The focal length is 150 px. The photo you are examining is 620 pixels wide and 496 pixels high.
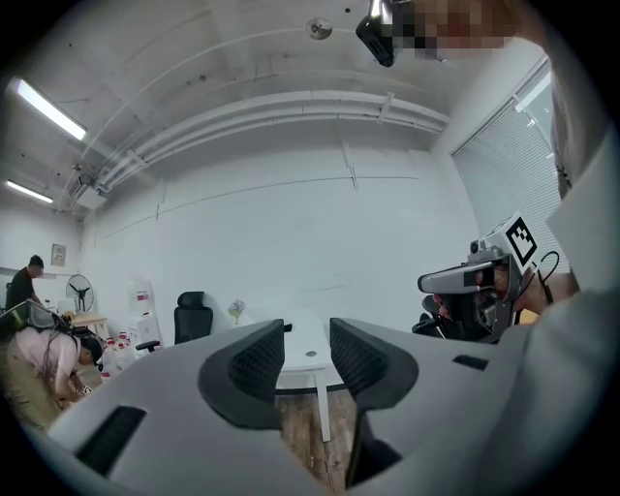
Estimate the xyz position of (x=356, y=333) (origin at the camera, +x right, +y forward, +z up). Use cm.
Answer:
(3.1, 8.4, -5.6)

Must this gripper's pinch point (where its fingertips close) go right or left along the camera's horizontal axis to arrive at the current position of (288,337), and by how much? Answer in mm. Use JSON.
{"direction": "left", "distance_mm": 160}

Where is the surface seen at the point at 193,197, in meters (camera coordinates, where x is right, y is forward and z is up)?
(-1.388, 1.455, 0.611)

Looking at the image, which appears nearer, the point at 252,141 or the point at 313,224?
the point at 313,224

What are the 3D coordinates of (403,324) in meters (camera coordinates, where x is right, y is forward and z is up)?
(0.953, 1.210, -0.766)

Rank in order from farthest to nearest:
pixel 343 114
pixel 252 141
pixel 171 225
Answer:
pixel 252 141 → pixel 171 225 → pixel 343 114

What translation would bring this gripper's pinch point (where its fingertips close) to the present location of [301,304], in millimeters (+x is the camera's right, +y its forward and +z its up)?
(-64, 1149, -461)

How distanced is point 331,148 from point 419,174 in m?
1.174

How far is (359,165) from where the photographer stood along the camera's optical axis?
1497mm

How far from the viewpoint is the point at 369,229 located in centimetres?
136.7

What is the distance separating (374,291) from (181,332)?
1922mm

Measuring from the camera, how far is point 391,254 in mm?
1324

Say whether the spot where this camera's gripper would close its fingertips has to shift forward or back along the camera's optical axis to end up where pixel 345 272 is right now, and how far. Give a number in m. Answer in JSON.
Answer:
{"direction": "forward", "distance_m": 1.191}

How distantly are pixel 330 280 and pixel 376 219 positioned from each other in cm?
76.3

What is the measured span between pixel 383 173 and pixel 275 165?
1235 mm

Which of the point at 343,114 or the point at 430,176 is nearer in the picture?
the point at 343,114

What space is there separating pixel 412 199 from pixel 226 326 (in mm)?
2410

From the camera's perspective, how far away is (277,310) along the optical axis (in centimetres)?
125.2

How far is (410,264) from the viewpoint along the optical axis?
1.303 m

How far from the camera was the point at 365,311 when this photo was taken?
4.071 ft

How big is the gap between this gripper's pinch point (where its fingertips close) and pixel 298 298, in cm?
123.1

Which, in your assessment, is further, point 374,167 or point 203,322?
point 374,167

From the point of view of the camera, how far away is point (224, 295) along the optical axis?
1.273 m

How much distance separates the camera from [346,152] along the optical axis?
152.9 centimetres

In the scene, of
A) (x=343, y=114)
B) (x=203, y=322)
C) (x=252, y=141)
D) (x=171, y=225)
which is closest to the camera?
(x=203, y=322)

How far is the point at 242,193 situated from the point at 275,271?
914 millimetres

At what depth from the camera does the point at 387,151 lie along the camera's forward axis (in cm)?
154.1
